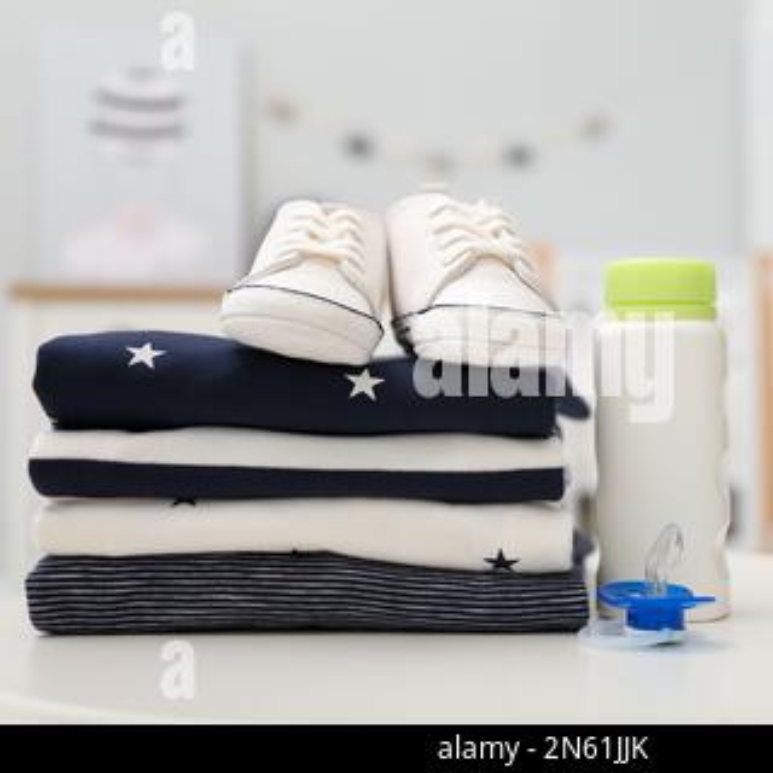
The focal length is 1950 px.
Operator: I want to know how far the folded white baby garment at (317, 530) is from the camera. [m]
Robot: The camera sees the folded white baby garment at (317, 530) at a depth of 0.739 m.
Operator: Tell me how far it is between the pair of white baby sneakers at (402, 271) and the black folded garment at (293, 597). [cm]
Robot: The black folded garment at (293, 597) lies at a distance from the pair of white baby sneakers at (402, 271) of about 13.8 cm.
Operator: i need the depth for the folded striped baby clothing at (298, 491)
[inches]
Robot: The distance between the lens and the folded striped baby clothing at (298, 491) is 29.1 in.
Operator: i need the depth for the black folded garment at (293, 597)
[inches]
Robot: In camera coordinates, the black folded garment at (293, 597) has a depth of 29.1 in.
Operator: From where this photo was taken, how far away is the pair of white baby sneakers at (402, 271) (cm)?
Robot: The distance between the lens and the pair of white baby sneakers at (402, 271) is 78.1 cm.
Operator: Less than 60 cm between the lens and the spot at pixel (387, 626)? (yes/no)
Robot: No
